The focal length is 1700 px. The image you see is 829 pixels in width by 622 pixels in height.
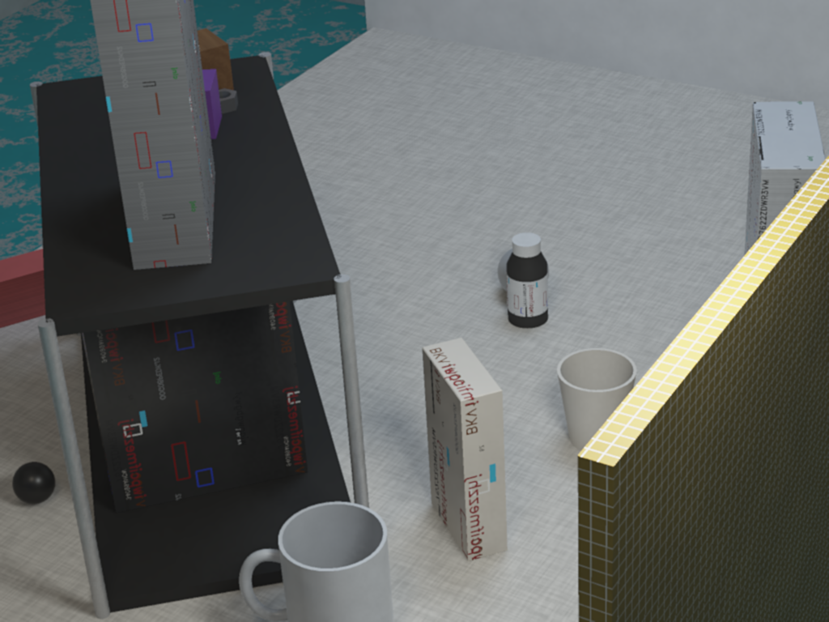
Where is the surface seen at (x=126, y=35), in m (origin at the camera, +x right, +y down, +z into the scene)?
(-0.214, -0.205, 1.262)

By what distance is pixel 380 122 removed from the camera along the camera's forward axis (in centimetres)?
227.3

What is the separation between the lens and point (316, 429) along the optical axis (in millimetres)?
1650

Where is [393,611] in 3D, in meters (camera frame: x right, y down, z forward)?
(-0.018, 0.247, 1.399)

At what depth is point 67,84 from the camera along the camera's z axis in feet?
5.560

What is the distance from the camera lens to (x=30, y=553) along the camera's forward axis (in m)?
1.532

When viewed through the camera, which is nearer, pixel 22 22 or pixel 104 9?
pixel 104 9

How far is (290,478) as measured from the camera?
5.200 feet

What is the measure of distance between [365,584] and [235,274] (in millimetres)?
267

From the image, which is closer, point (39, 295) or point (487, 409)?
point (487, 409)

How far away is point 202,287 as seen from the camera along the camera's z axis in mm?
1337

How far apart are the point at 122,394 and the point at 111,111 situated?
0.303 metres

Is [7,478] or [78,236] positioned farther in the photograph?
[7,478]

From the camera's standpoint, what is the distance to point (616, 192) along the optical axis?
6.781 ft

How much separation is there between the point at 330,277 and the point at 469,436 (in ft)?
0.629

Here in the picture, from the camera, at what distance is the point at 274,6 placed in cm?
490.9

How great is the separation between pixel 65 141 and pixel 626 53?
1011mm
